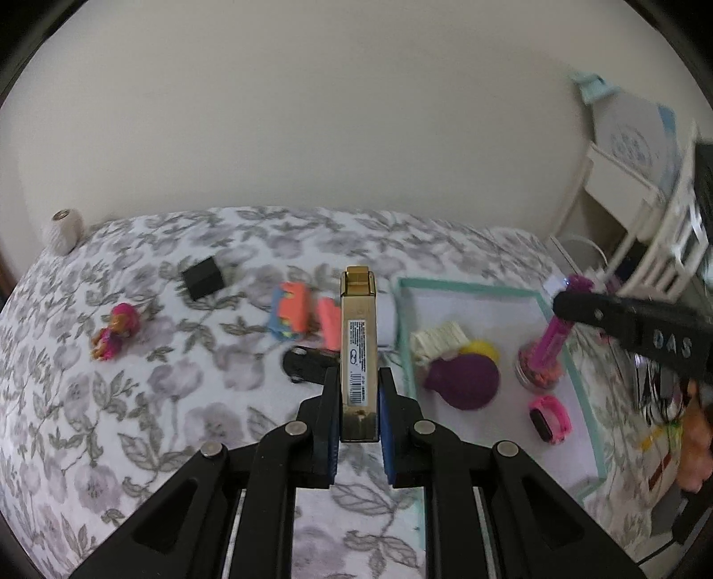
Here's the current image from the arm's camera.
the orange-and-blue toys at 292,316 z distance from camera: 28.4 cm
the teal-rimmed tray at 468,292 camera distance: 34.5 cm
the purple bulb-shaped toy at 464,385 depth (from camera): 22.0 cm
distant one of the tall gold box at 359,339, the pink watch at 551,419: the pink watch
